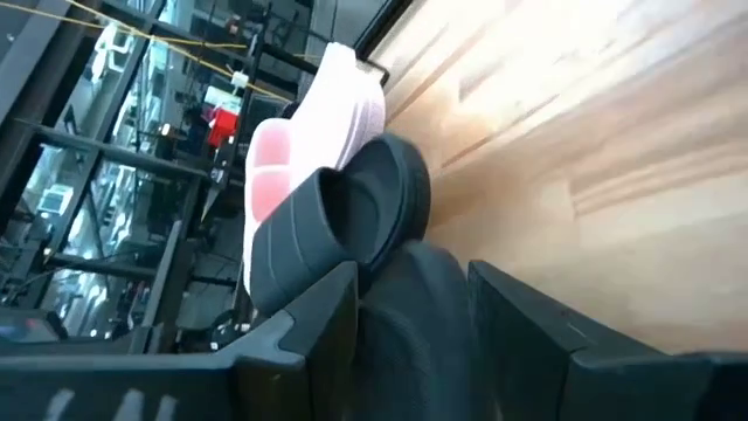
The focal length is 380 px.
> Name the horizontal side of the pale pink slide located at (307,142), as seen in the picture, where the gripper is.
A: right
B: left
A: right
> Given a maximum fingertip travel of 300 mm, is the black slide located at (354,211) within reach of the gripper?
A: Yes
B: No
A: Yes
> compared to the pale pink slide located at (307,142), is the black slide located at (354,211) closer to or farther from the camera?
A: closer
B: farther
A: closer
